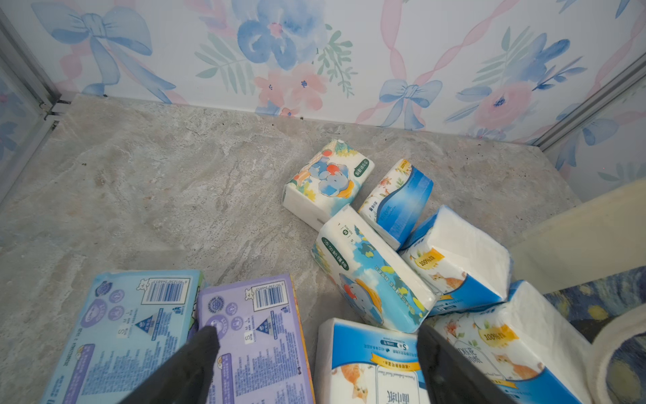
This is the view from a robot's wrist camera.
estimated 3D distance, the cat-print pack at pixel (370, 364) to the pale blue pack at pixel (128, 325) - 225 mm.
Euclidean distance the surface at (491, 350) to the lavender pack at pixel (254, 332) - 237 mm.
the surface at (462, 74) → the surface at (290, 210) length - 466 mm.
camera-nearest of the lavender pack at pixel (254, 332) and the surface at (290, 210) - The lavender pack at pixel (254, 332).
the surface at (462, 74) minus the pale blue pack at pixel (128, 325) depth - 287 mm.
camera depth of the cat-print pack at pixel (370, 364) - 219 mm.
